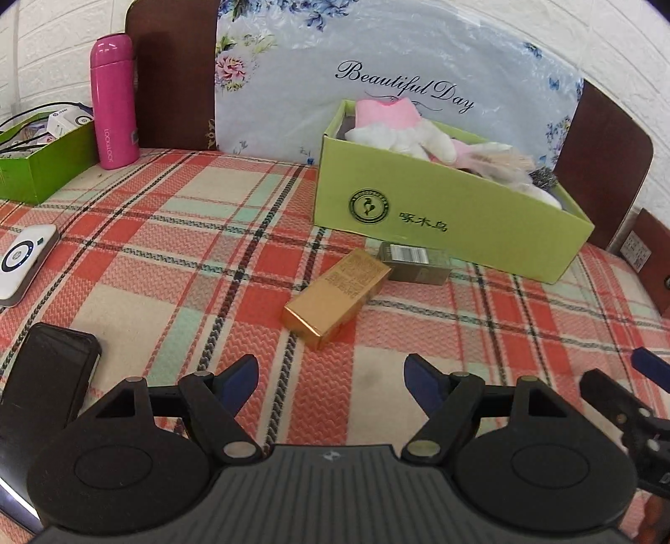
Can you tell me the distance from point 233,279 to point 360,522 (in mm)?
201

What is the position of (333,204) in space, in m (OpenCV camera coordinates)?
(0.003, -0.067, 0.260)

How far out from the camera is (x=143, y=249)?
22.5 centimetres

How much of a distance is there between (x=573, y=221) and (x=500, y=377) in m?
0.165

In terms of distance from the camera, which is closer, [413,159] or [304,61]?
[413,159]

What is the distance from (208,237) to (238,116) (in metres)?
0.208

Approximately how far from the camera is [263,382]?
0.563 feet

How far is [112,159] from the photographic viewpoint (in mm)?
324

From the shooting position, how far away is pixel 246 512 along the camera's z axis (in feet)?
0.135

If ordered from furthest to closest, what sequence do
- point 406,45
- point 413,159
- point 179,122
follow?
1. point 179,122
2. point 406,45
3. point 413,159

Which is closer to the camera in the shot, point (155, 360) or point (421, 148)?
point (155, 360)

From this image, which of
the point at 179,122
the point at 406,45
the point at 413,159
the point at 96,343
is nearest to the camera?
the point at 96,343

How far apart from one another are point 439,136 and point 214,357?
0.894 feet

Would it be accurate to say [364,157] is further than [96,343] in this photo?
Yes

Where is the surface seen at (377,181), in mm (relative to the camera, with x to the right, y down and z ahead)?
(38, -81, 237)

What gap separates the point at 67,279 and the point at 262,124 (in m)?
0.295

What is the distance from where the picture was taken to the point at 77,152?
0.949 feet

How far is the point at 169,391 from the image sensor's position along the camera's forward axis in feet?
0.283

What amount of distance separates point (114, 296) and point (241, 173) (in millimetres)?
207

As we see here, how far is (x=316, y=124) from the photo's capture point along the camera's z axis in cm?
35.5

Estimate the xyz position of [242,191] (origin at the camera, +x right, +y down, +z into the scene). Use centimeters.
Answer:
(-9.1, -9.5, 30.4)

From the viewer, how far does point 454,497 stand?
0.044 metres

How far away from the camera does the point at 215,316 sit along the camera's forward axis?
7.75 inches
